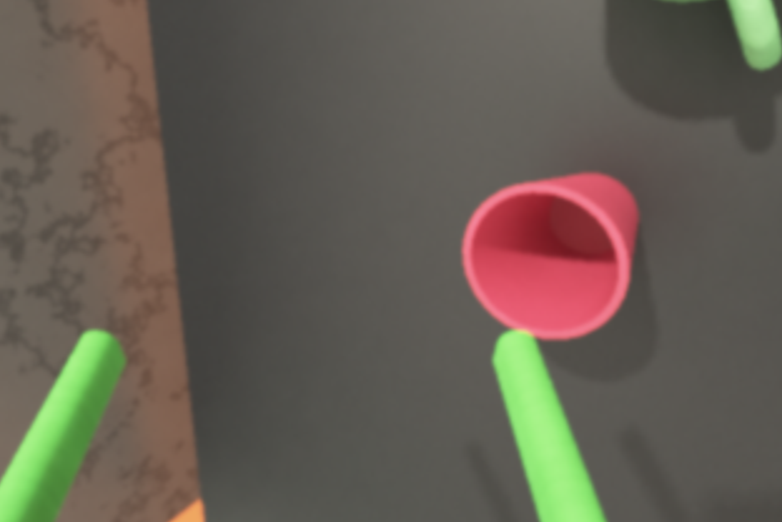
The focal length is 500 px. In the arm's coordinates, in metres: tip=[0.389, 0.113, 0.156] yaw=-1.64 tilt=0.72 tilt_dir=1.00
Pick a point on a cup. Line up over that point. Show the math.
Cup: pixel (552, 254)
Spot straight below the gripper: (524, 213)
Offset right in the picture ≈ 0.013 m
Offset up in the picture ≈ -0.025 m
Picture right, in the arm's axes = (cos(yaw), sin(yaw)) = (cos(-1.64), sin(-1.64)) = (-0.069, -0.998)
Picture up, in the arm's axes = (-sin(yaw), cos(yaw)) = (0.998, -0.069)
Move = offset right × picture right + offset up × picture up = 0.013 × (-0.069, -0.998) + (-0.025) × (0.998, -0.069) = (-0.026, -0.011) m
New position = tip + move = (0.389, 0.113) + (-0.026, -0.011) = (0.363, 0.102) m
Length of the move = √((-0.026)² + (-0.011)²) = 0.028 m
Lined up already (within 0.02 m)? 0.028 ≥ 0.02, so no
